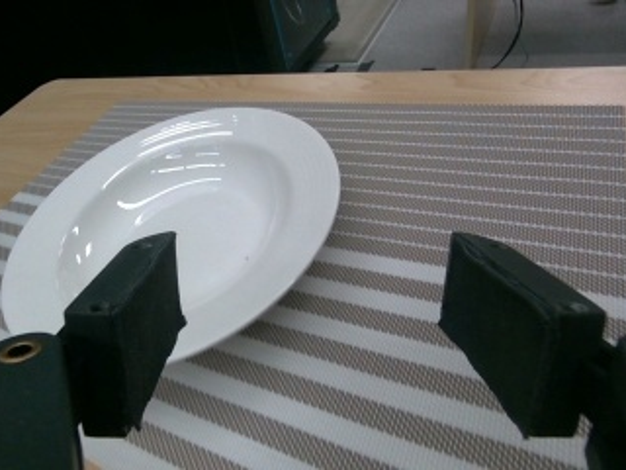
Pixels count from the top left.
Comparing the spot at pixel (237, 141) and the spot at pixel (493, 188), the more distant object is the spot at pixel (237, 141).
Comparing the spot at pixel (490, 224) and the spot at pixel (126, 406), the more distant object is the spot at pixel (490, 224).
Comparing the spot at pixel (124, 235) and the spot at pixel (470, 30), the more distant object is the spot at pixel (470, 30).
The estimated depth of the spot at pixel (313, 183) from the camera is 24.6 cm.
